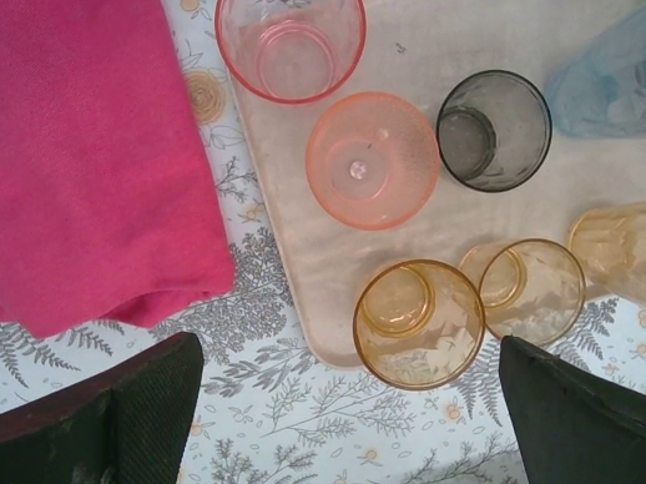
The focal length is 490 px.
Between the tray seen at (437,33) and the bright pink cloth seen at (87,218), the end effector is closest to the bright pink cloth.
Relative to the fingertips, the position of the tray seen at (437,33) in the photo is higher.
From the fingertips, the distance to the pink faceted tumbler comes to 11.3 in.
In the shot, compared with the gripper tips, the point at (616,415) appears lower.
